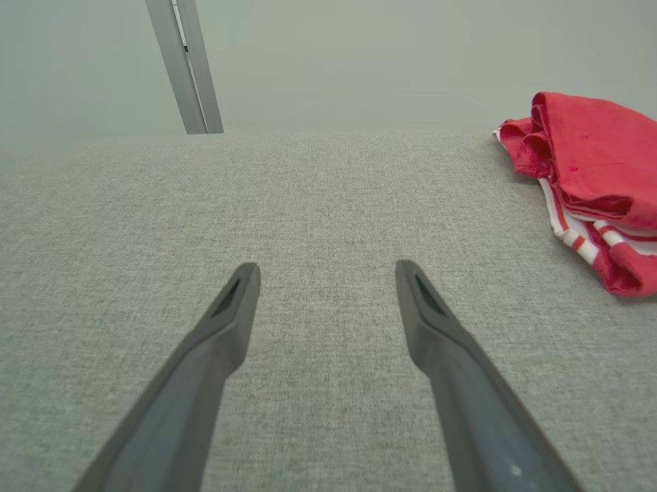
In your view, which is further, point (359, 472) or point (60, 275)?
point (60, 275)

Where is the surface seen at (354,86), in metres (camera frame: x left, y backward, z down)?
(-0.047, -0.598, -0.283)

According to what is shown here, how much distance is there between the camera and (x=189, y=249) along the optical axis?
0.589 ft

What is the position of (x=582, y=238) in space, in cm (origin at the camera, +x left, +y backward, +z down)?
(-12.3, -16.6, -0.4)

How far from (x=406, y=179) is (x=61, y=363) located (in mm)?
216

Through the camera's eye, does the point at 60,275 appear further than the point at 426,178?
No

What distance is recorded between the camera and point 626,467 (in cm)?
10.5

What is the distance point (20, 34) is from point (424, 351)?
2.610ft

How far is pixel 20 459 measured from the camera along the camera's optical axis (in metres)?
0.105

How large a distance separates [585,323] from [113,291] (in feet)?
0.696

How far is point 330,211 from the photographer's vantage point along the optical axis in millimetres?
205

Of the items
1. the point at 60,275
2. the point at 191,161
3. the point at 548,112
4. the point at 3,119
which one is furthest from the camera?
the point at 3,119

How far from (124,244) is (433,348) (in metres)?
0.174

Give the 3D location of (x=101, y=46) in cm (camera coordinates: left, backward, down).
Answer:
(38.5, -54.3, -33.9)

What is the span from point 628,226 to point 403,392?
140mm

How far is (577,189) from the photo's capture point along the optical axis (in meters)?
0.191

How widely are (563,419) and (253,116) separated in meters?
0.637

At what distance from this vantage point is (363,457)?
10.8 cm

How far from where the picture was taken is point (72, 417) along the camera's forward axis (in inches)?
4.51

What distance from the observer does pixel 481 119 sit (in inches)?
25.34

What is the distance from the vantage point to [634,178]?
0.646 ft

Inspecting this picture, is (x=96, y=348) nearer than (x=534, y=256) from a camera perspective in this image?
Yes

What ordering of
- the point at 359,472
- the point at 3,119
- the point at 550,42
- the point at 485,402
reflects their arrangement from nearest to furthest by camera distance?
the point at 485,402 < the point at 359,472 < the point at 550,42 < the point at 3,119
